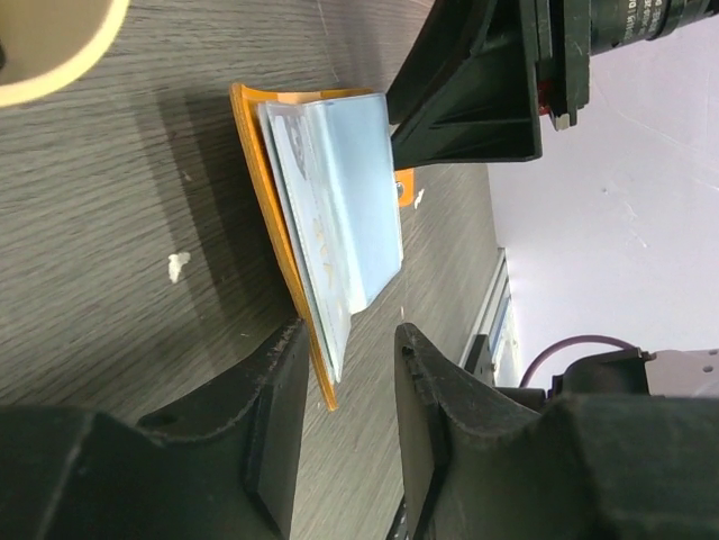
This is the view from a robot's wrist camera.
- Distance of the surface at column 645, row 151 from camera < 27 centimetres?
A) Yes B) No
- B
